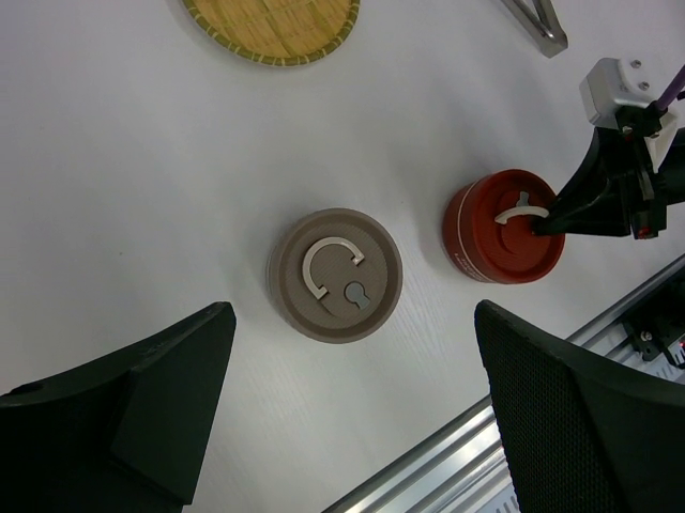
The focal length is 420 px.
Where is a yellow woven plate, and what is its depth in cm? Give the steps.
Position in the image: (274, 32)
Edge pixels: (207, 33), (349, 33)
Span in pixels = 349 - 207 = 142 px
Actual span ≈ 13.6 cm
Depth = focal length × actual span / span in pixels = 420 × 13.6 / 142 = 40.2 cm
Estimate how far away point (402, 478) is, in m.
0.425
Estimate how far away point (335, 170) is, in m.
0.424
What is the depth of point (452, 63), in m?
0.475
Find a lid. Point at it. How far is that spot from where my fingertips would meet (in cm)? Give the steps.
Where the fingertips would meet: at (350, 311), depth ≈ 14.9 cm
Lid: at (336, 264), depth ≈ 35.4 cm
Ahead = object depth - fingertip depth = 35.4 - 14.9 = 20.5 cm
Right of the fingertips ≈ -1.0 cm
Down from the fingertips ≈ -1.3 cm
Total distance = √(ahead² + right² + down²) = √(20.5² + (-1.0)² + (-1.3)²) = 20.6 cm
